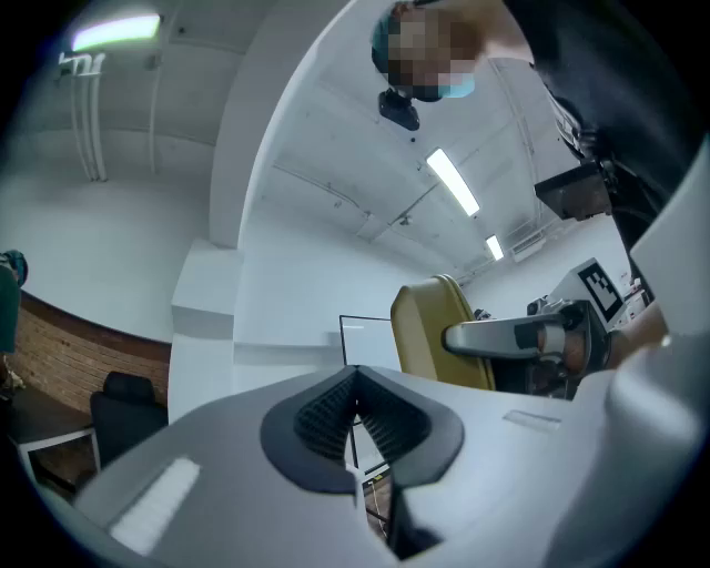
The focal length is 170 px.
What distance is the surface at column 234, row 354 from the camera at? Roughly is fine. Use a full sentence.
Relative to the camera, the surface at column 234, row 354 sits at a depth of 105 cm.
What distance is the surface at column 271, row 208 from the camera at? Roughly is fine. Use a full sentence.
Relative to the camera, the surface at column 271, row 208 sits at a depth of 173 cm.
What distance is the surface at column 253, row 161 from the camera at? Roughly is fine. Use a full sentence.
Relative to the camera, the surface at column 253, row 161 sits at a depth of 65 cm.
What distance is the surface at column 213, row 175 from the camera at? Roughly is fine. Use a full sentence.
Relative to the camera, the surface at column 213, row 175 sits at a depth of 64 cm.
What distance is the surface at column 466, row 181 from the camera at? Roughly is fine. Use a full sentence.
Relative to the camera, the surface at column 466, row 181 sits at a depth of 199 cm.
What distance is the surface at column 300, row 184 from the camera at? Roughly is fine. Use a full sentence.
Relative to the camera, the surface at column 300, row 184 sits at a depth of 171 cm.
